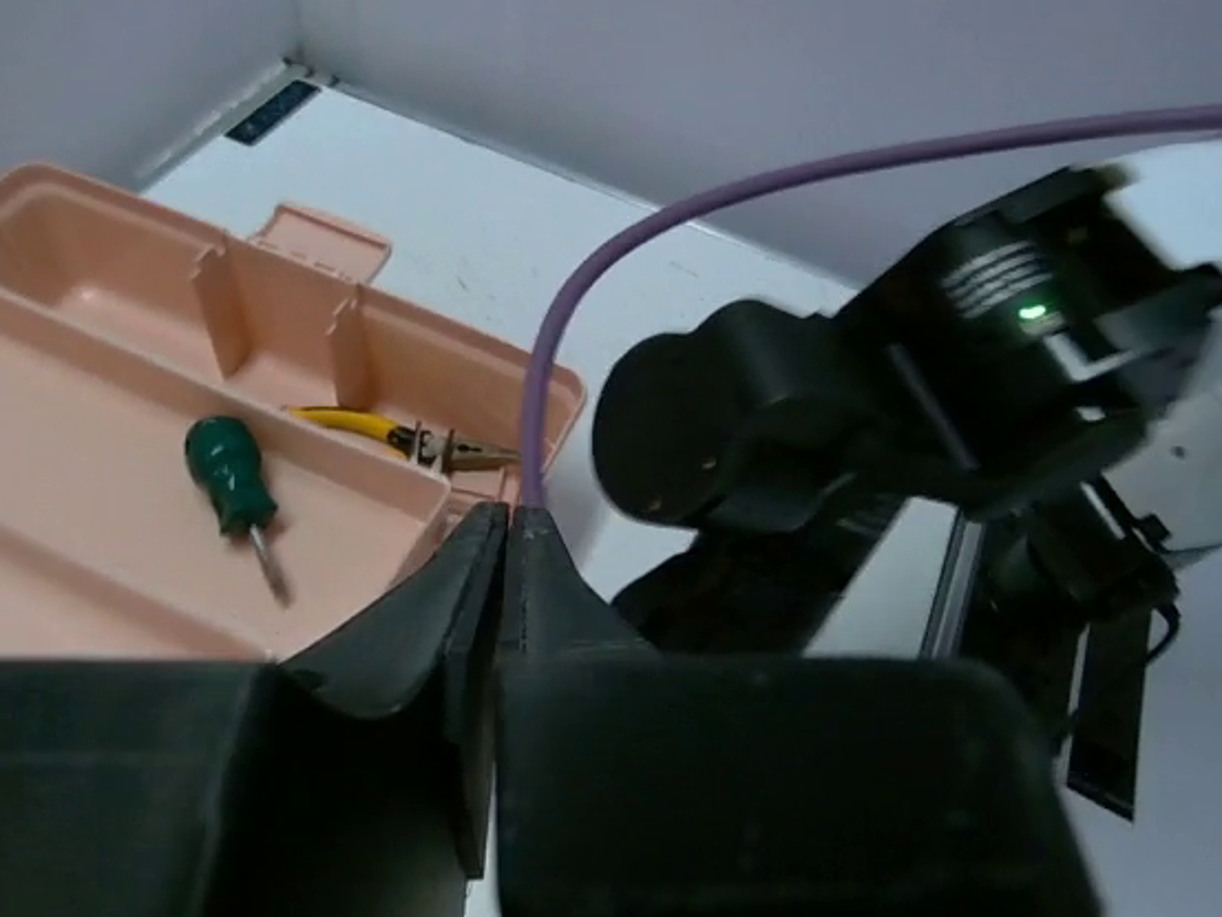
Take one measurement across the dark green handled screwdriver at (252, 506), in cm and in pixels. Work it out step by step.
True size ≈ 2.7 cm
Edges: (217, 519), (275, 499)
Apparent size = √((275 - 217)² + (519 - 499)²) = 61 px
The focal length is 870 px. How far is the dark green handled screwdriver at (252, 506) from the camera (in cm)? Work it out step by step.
Depth = focal length × true size / apparent size = 870 × 2.7 / 61 = 38.5 cm
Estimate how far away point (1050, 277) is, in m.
0.234
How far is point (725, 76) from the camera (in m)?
0.705
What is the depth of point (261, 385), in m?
0.619
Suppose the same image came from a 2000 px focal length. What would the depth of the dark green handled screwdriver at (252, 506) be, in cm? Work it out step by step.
Depth = focal length × true size / apparent size = 2000 × 2.7 / 61 = 88.5 cm
